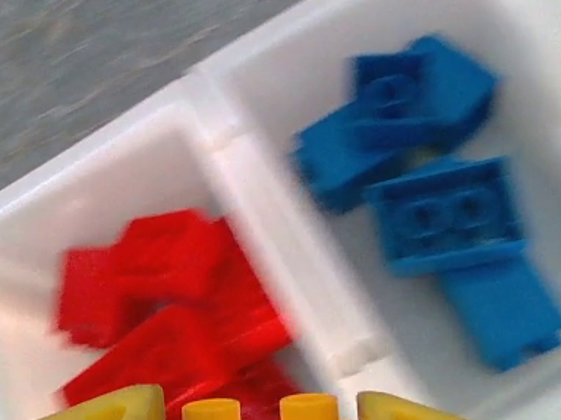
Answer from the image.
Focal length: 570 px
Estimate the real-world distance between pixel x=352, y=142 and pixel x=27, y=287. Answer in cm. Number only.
15.3
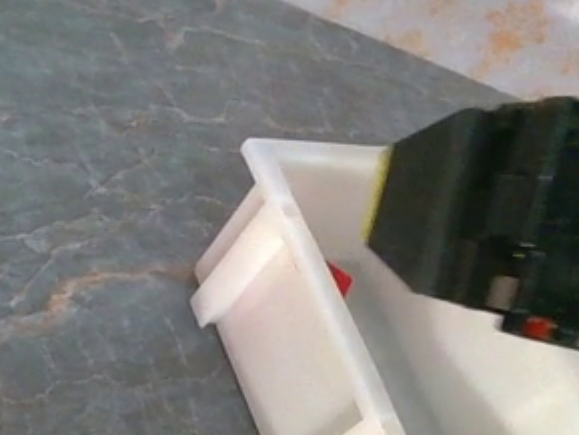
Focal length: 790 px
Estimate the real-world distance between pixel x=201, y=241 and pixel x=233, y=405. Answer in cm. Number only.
8.4
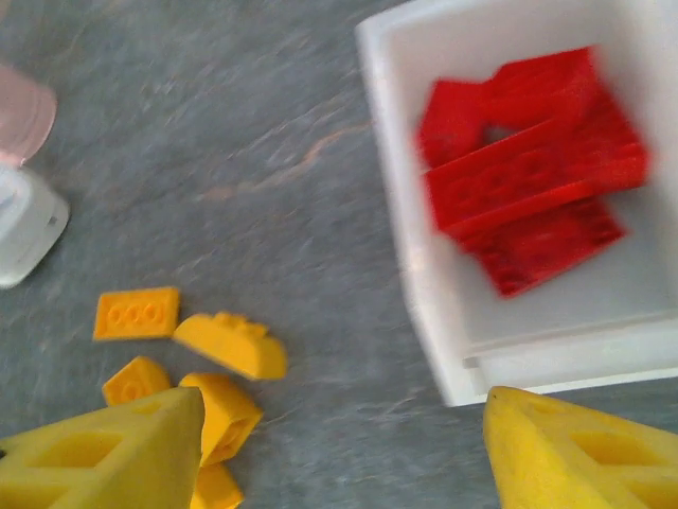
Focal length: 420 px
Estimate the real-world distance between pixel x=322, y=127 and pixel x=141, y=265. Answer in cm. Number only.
17.0
